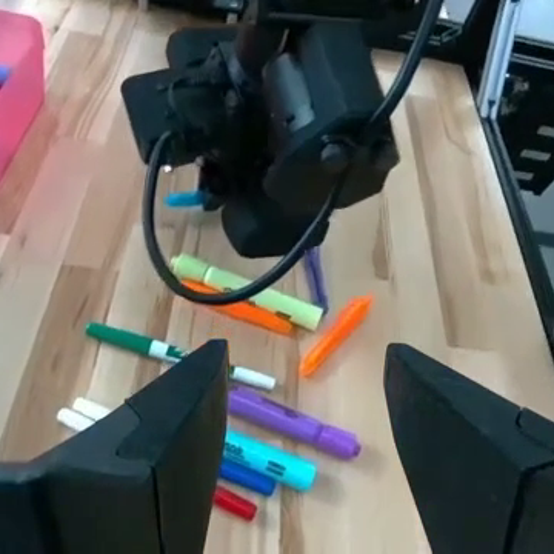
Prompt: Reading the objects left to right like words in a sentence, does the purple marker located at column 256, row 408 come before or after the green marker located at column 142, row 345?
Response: after

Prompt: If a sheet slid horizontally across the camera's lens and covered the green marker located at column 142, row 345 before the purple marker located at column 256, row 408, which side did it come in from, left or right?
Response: left

